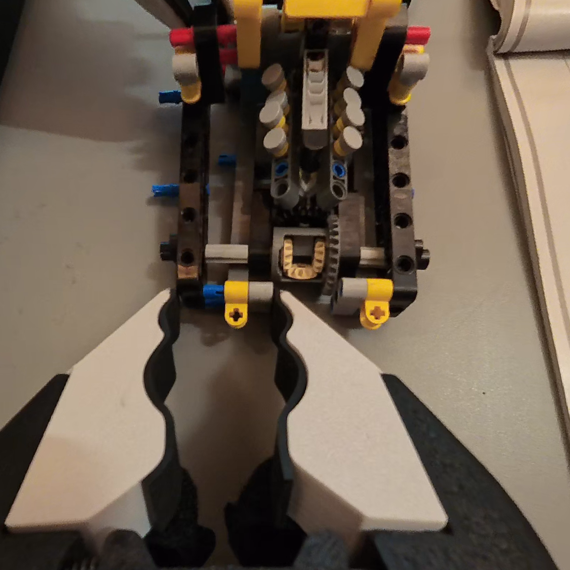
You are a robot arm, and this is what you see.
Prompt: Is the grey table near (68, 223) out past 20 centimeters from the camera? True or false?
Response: false

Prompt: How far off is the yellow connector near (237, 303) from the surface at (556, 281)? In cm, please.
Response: Best guess: 12.2 centimeters.

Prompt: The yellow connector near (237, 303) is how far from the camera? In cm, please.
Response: Somewhere near 13.2 centimeters.

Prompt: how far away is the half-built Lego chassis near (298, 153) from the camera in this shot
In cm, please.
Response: 14.2 centimeters.

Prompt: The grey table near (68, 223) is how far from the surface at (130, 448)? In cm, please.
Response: Just about 13.0 centimeters.

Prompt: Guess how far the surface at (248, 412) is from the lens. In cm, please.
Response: Close to 13.8 centimeters.

